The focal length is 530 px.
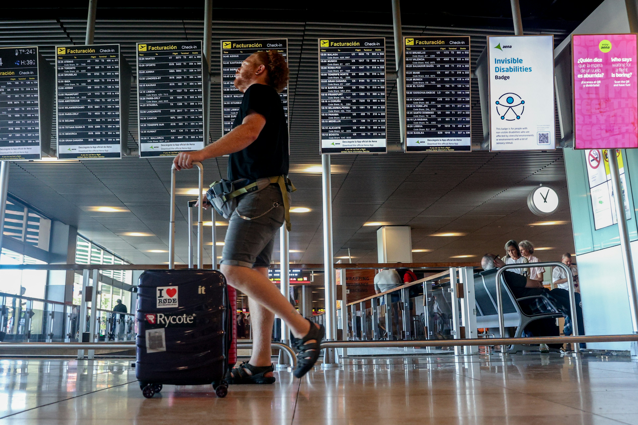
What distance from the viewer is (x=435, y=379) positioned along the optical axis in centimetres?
285

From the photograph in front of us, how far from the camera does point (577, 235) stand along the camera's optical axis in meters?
5.63

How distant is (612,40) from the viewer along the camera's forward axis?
4012mm

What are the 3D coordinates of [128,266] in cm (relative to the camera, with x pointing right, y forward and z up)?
(-224, 623, -63)

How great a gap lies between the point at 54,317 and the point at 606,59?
22.6ft

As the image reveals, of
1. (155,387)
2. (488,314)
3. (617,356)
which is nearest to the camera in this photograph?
(155,387)

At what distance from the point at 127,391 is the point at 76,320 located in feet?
15.3

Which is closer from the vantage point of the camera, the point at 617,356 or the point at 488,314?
the point at 617,356

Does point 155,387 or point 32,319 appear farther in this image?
point 32,319

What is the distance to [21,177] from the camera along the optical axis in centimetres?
1010

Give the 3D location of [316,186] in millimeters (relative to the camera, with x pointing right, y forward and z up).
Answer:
(-61, 11094, 545)

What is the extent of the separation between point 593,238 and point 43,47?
5943 mm

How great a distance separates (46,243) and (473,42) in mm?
12433

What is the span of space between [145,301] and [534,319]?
415cm

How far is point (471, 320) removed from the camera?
5523 mm

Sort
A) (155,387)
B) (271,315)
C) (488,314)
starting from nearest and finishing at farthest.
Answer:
(155,387) < (271,315) < (488,314)

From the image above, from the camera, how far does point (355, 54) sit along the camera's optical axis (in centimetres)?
452

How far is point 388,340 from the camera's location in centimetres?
371

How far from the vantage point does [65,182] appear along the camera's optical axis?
10.4m

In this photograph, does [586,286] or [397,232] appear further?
[397,232]

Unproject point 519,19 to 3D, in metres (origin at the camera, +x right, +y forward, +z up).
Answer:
(1.66, 4.39, 1.60)

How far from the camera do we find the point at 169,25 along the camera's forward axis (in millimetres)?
5219

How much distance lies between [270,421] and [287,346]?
208cm
